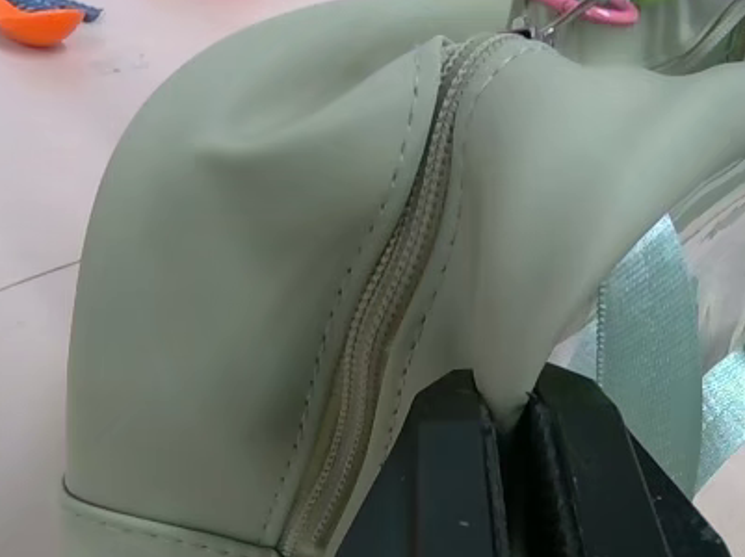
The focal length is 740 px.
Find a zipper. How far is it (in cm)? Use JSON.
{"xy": [331, 476], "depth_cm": 12.0}
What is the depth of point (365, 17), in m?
0.119
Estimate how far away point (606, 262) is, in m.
0.089
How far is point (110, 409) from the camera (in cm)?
12.2
